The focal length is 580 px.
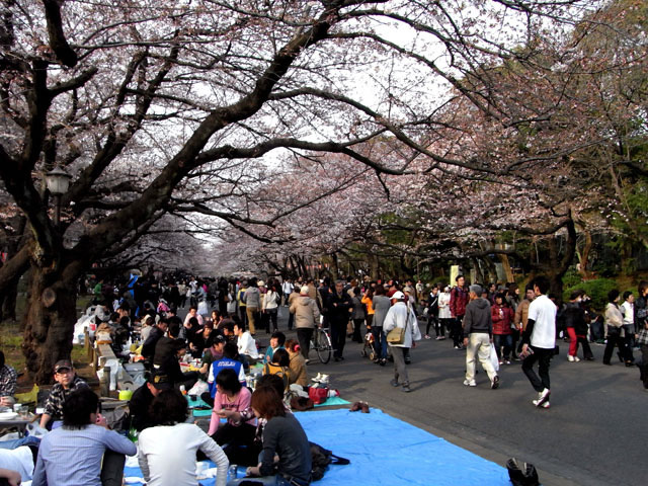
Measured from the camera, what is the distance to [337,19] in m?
8.45

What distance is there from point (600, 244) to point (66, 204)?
28.8m

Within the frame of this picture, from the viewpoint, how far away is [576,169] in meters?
24.0

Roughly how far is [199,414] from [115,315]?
8582 millimetres

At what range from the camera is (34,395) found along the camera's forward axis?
8.79 metres

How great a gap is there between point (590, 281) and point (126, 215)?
2109 centimetres

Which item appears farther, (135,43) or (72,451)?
(135,43)

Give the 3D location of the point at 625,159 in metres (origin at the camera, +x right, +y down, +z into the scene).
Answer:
(10.89, -3.02, 21.11)

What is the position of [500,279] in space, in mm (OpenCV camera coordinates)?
(10757, 2250, 35562)

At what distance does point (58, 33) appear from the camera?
6926 mm

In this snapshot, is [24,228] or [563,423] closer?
[563,423]

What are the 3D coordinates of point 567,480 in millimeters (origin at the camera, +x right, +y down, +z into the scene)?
(2364, 2305, 5672)

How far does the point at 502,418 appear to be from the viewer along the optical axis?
812 cm

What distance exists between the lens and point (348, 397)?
32.1 feet

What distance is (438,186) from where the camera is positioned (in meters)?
26.1

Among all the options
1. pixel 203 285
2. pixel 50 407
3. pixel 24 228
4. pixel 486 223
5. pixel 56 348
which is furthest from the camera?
pixel 203 285

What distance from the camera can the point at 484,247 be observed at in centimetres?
2938

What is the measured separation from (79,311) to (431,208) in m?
17.6

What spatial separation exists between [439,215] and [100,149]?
16666mm

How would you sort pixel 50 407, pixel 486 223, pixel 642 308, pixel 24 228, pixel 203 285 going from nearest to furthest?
pixel 50 407 < pixel 642 308 < pixel 24 228 < pixel 486 223 < pixel 203 285

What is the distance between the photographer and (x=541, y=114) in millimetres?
8656

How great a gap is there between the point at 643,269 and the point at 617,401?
2292cm

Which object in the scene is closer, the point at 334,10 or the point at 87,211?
the point at 334,10
